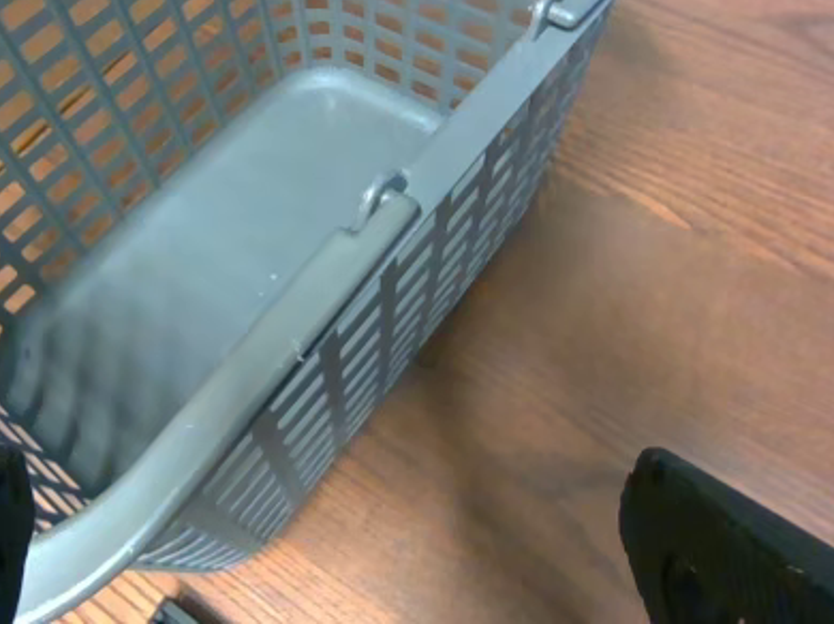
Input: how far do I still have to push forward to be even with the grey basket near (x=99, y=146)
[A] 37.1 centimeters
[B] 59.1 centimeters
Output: A
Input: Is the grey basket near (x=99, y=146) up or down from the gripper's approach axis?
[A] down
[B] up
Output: A
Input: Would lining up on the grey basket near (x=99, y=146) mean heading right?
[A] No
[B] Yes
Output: A
